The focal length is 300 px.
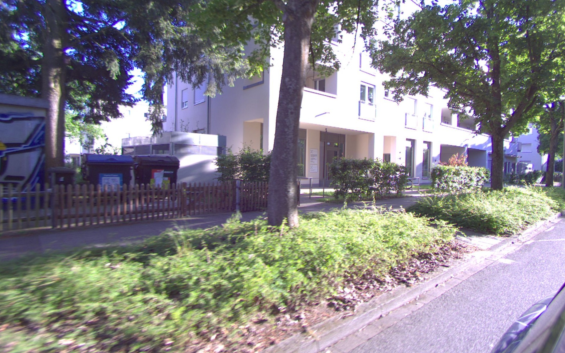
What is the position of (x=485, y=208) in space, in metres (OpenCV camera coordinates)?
(5.33, 0.81, 8.07)

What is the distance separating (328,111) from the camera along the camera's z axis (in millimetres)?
16807

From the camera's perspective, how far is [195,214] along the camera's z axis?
25.2ft

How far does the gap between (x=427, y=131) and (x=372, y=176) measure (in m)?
14.5

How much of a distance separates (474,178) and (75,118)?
82.6 ft

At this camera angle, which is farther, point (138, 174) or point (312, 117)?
point (312, 117)

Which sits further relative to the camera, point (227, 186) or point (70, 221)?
point (227, 186)

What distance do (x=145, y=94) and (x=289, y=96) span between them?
7.61 metres

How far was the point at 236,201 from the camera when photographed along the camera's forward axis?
330 inches

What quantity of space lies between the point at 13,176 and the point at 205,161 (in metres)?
6.54

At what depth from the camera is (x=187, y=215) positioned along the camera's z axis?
7.58 m

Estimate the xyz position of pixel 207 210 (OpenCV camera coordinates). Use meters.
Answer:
(-1.94, 0.85, 7.92)

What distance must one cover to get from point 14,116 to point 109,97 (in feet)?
27.5

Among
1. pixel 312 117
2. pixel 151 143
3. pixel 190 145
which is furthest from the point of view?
pixel 312 117

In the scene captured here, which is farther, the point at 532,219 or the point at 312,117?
the point at 312,117

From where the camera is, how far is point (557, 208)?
11.5 m

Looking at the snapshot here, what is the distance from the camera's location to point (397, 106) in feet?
71.5

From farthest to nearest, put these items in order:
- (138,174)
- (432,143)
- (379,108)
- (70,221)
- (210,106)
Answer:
(432,143) → (379,108) → (210,106) → (138,174) → (70,221)

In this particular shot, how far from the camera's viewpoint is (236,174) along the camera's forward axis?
884cm

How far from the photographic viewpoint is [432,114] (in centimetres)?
2579

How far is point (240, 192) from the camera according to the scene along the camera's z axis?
8.61 metres

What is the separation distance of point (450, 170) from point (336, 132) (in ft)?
24.2

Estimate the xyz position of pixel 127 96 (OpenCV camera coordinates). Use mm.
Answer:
(-8768, -4334, 17037)
